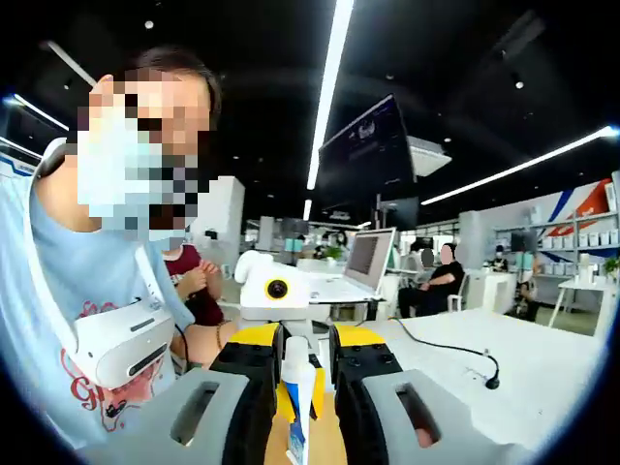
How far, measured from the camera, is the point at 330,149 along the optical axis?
97.2 cm

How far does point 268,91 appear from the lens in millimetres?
2196

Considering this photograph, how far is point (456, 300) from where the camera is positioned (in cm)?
173.0

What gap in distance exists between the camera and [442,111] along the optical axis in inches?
76.97

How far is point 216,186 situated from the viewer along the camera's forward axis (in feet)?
14.359

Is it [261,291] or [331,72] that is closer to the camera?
[261,291]

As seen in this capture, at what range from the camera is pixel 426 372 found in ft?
1.070

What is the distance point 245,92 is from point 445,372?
315.1 cm

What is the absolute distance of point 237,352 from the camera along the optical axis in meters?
0.071

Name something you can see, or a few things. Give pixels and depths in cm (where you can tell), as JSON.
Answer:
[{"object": "tube", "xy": [298, 397]}, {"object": "laptop", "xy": [358, 272], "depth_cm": 82.1}]

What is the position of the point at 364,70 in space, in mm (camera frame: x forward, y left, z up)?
(1736, -661, 1877)

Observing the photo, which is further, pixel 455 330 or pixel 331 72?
pixel 331 72

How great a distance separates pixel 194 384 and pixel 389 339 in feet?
2.098

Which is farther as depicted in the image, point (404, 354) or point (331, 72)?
point (331, 72)

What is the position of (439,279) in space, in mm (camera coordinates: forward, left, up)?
(1929, -1491, -519)

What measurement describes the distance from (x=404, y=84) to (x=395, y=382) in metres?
2.756

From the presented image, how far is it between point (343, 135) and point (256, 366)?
96.3cm

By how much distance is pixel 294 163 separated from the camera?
405.8 centimetres
